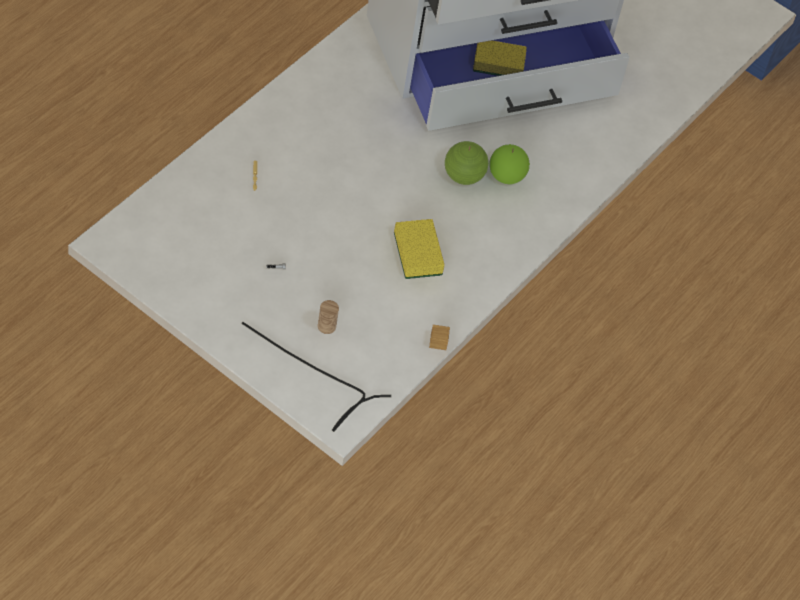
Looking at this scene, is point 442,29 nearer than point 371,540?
Yes

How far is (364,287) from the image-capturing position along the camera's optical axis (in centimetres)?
362.0

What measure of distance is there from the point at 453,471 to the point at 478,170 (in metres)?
0.994

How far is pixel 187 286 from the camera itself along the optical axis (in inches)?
140.88

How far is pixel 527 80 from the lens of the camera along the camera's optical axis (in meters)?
3.807

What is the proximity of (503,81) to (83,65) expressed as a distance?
165.2 cm

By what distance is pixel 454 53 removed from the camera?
395.8 cm

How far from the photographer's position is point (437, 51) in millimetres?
3956

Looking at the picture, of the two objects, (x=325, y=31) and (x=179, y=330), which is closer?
(x=179, y=330)

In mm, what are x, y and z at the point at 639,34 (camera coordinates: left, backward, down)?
(-490, -4064, -543)

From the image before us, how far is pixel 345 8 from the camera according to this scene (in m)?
5.296

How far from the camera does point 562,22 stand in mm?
3843

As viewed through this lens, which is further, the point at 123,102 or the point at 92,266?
the point at 123,102

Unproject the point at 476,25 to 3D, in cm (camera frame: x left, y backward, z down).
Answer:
(-14.5, -376.5, -52.0)

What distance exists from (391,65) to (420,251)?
1.535 feet

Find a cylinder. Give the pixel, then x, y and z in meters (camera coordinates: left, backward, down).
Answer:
[328, 317], at (0.126, -3.509, 0.031)

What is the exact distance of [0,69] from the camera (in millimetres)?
5044

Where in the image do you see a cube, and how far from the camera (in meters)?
(439, 337), 3.535 meters

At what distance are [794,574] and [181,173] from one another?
5.592ft
